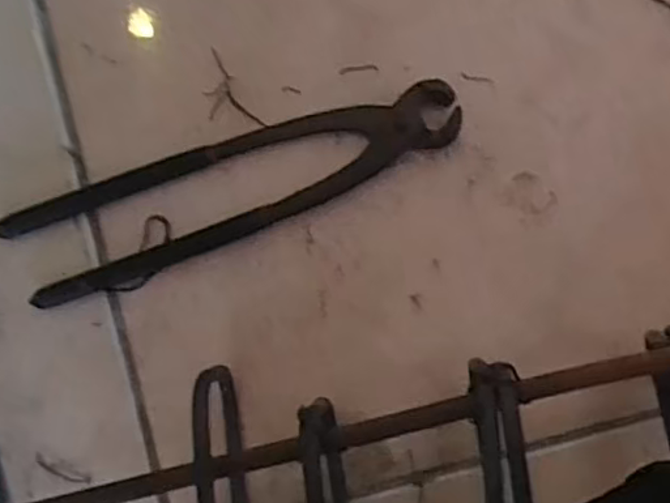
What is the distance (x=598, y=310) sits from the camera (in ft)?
1.22

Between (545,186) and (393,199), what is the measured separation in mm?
73

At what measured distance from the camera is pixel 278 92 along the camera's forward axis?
378mm

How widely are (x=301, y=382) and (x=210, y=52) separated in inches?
6.54

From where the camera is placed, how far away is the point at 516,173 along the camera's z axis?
376 millimetres

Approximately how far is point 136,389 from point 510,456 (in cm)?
18.4

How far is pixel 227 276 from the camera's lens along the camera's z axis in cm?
37.6

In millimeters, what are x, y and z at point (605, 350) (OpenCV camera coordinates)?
(128, 47, 369)

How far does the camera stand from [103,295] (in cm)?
37.3

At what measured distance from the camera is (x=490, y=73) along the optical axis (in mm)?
377

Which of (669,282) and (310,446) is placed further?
(669,282)

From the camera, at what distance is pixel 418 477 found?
0.37m

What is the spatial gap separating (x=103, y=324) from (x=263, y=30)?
0.16m

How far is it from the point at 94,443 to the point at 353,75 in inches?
8.55

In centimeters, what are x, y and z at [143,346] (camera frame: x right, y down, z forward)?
(-9.3, 4.6, 37.4)

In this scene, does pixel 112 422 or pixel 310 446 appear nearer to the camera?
pixel 310 446

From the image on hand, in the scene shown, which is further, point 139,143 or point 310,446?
point 139,143

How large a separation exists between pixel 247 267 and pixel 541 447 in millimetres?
162

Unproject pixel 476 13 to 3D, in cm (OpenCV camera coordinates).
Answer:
(6.9, -11.6, 37.9)

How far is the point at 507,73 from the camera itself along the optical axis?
37.7 cm

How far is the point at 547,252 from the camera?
374mm
